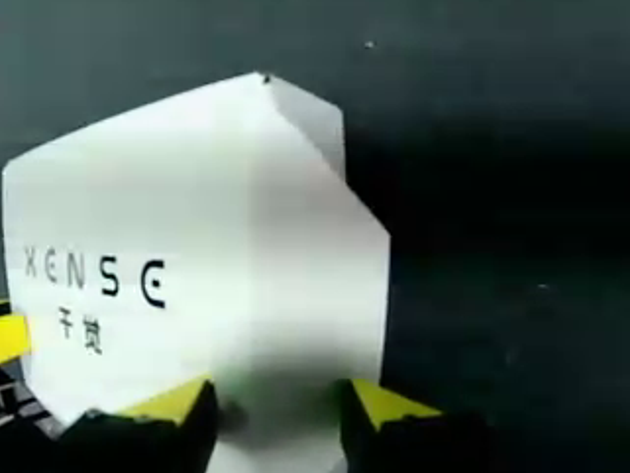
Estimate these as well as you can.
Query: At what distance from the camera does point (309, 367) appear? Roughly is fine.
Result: 5 in
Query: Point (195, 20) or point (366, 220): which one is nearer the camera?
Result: point (366, 220)
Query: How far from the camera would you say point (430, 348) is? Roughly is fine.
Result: 5 in
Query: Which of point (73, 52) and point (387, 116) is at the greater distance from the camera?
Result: point (73, 52)
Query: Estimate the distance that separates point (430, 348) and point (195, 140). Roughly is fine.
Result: 4 in
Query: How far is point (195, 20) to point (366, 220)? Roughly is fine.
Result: 5 in
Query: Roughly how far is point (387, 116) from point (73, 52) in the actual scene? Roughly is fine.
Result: 9 in
